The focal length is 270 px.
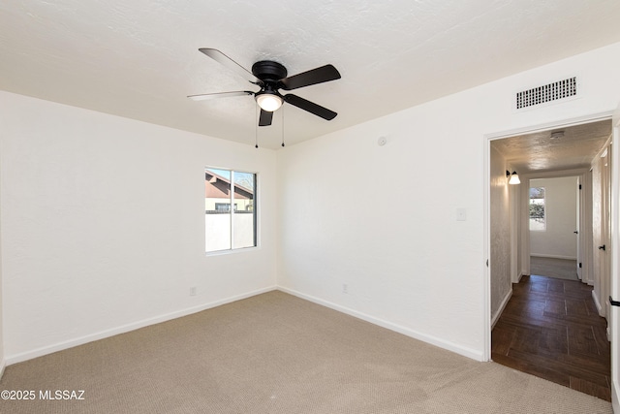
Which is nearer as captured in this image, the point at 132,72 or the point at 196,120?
the point at 132,72

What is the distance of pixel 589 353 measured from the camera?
251 cm

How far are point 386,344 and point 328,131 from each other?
270 centimetres

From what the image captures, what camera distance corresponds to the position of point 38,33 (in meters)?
1.66

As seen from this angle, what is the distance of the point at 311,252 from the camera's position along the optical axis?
4105 mm

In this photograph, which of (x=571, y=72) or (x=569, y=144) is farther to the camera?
(x=569, y=144)

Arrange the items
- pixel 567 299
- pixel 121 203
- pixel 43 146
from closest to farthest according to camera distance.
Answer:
pixel 43 146 → pixel 121 203 → pixel 567 299

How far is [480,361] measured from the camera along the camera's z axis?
238 centimetres

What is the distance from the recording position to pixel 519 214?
5340 millimetres

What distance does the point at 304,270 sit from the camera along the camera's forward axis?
13.8 ft

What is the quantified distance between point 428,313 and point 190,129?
143 inches

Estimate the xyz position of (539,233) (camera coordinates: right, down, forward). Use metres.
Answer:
(6.72, 0.77, 7.78)

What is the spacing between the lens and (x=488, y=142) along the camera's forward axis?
2398 mm

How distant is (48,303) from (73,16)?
2657mm

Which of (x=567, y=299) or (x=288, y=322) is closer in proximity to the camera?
(x=288, y=322)

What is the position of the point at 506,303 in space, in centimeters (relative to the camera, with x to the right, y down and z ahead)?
(289, 143, 390)

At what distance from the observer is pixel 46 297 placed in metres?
2.64

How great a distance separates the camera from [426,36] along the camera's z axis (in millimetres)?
1715

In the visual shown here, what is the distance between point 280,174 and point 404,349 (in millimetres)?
3192

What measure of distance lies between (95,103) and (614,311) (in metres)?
4.64

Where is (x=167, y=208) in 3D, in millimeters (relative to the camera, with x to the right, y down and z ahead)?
(-1860, 25, 3451)

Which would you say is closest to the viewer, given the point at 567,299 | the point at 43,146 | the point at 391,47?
the point at 391,47

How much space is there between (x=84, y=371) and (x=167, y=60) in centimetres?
269
